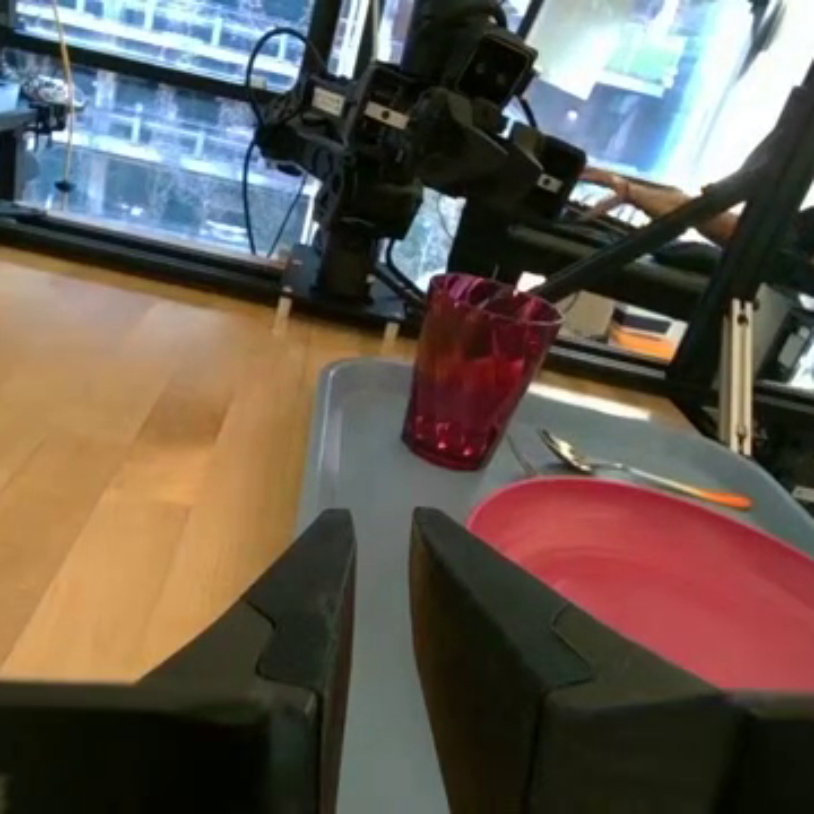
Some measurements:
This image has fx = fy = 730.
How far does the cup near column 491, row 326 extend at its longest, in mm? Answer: around 131 millimetres
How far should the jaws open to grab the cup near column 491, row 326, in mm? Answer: around 74 millimetres
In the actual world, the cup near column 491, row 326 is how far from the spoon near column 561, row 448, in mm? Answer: around 149 millimetres
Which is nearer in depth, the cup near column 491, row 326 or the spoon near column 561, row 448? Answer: the cup
